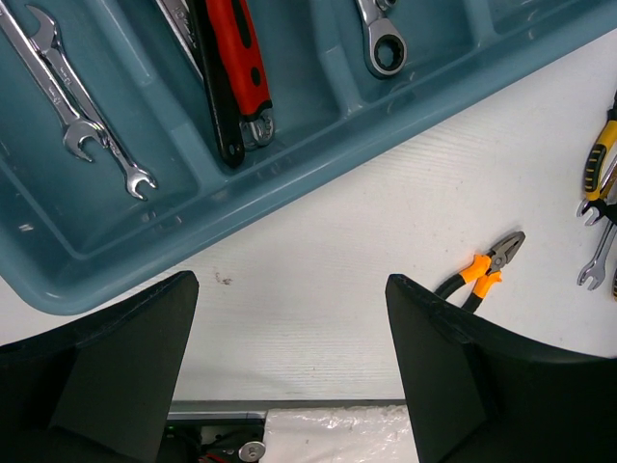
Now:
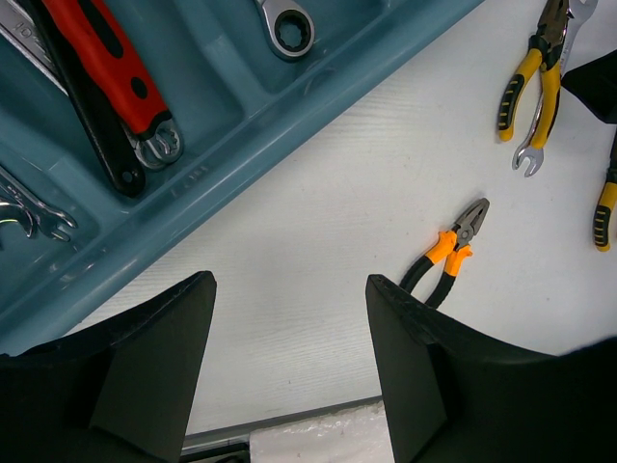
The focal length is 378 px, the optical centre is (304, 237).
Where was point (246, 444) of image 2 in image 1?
[262, 420]
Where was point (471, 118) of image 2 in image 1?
[523, 157]
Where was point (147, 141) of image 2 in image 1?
[251, 123]
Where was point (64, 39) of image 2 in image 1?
[209, 25]
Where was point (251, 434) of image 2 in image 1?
[268, 412]
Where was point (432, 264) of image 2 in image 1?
[464, 283]
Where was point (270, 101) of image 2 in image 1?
[362, 109]
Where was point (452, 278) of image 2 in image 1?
[479, 299]
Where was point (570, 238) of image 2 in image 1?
[592, 285]
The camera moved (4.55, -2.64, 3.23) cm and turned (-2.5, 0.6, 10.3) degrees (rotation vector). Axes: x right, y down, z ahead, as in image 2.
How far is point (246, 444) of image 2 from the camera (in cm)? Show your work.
In image 1: (262, 420)
Lens distortion: small
Without the rotation = (262, 420) rotated by (2.5, -0.6, -10.3) degrees = (290, 405)
Disparity in x = 290 - 246 = 44 px
Pixels from centre = 290 - 304 = -14 px
Depth = (focal length * move right - pixels from centre * move ahead) / disparity = (378 * 4.55 - (-14) * 3.23) / 44 = (1719.9 - (-45.22)) / 44 = 1765.12 / 44 = 40.1 cm
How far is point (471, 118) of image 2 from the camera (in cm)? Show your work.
In image 1: (523, 157)
Lens distortion: small
Without the rotation = (523, 157) rotated by (2.5, -0.6, -10.3) degrees = (501, 102)
Disparity in x = 501 - 471 = 30 px
Pixels from centre = 501 - 304 = 197 px
Depth = (focal length * move right - pixels from centre * move ahead) / disparity = (378 * 4.55 - 197 * 3.23) / 30 = (1719.9 - 636.31) / 30 = 1083.59 / 30 = 36.1 cm
